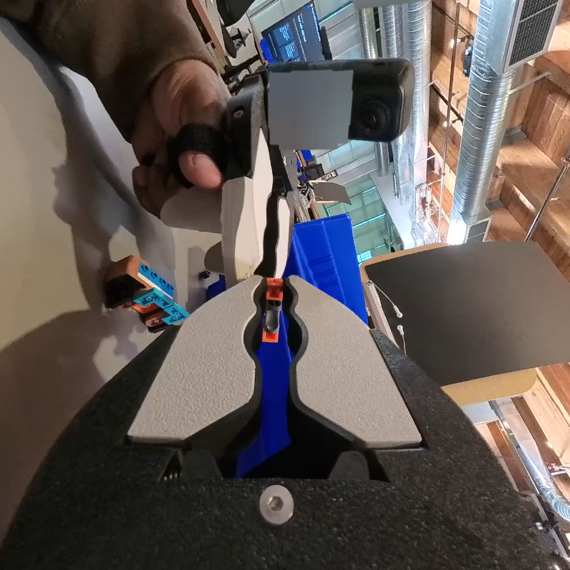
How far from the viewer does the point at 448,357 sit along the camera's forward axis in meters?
0.553

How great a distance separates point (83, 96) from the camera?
228 millimetres

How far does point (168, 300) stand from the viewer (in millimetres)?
176

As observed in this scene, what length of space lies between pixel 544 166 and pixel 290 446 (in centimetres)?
475.8

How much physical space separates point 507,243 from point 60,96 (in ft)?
2.730

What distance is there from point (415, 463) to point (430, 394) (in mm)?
20

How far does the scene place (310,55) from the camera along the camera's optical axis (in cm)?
519.3

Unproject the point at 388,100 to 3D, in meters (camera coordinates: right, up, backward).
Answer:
(0.062, 0.111, -0.186)

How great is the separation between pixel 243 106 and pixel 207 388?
0.144 m

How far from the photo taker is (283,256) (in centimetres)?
19.7

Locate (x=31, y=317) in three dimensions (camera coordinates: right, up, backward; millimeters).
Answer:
(-116, -15, -131)

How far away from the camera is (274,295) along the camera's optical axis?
0.131 m

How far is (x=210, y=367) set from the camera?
0.259ft

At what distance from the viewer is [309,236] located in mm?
272

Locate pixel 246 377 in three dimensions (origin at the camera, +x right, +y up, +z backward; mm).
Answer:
(-10, -25, -76)

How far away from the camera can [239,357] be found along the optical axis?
3.24 inches

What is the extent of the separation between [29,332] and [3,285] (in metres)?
0.023
